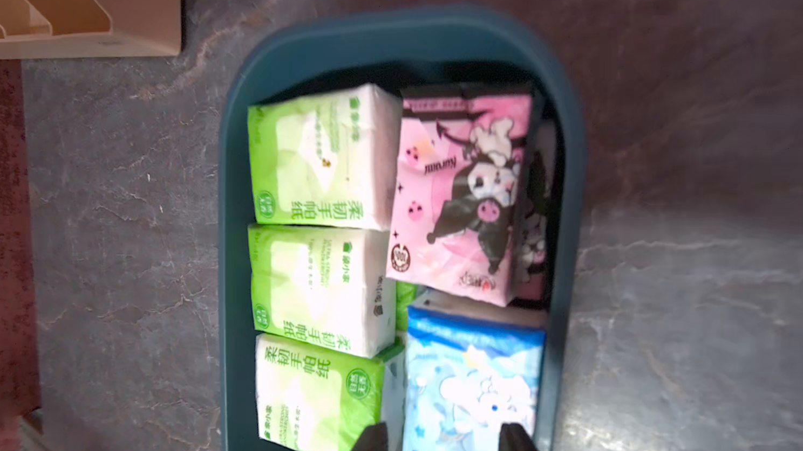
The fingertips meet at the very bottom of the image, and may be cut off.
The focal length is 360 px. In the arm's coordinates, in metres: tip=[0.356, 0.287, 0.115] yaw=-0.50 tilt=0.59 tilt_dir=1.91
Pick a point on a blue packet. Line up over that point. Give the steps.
Blue packet: pixel (474, 362)
Spot straight below the gripper: (491, 378)
Error right in the image ≈ -0.006 m
Error up in the image ≈ 0.005 m
Image right, in the arm's axes = (cos(yaw), sin(yaw)) = (cos(-0.50), sin(-0.50)) = (0.878, -0.479)
Image up, in the arm's axes = (-sin(yaw), cos(yaw)) = (0.479, 0.878)
Move = error right × image right + error up × image up = -0.006 × (0.878, -0.479) + 0.005 × (0.479, 0.878) = (-0.003, 0.007) m
Target = tip + move = (0.356, 0.287) + (-0.003, 0.007) = (0.353, 0.294) m
Length of the move = √((-0.003)² + 0.007²) = 0.008 m
Lined up to begin with (within 0.02 m)? 0.008 < 0.02, so yes
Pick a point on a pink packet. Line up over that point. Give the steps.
Pink packet: pixel (463, 137)
Spot straight below the gripper: (491, 378)
Error right in the image ≈ -0.010 m
Error up in the image ≈ 0.081 m
Image right, in the arm's axes = (cos(yaw), sin(yaw)) = (cos(-0.50), sin(-0.50)) = (0.878, -0.479)
Image up, in the arm's axes = (-sin(yaw), cos(yaw)) = (0.479, 0.878)
Move = error right × image right + error up × image up = -0.010 × (0.878, -0.479) + 0.081 × (0.479, 0.878) = (0.030, 0.076) m
Target = tip + move = (0.356, 0.287) + (0.030, 0.076) = (0.386, 0.363) m
Length of the move = √(0.030² + 0.076²) = 0.082 m
Lined up to begin with (within 0.02 m)? 0.082 ≥ 0.02, so no
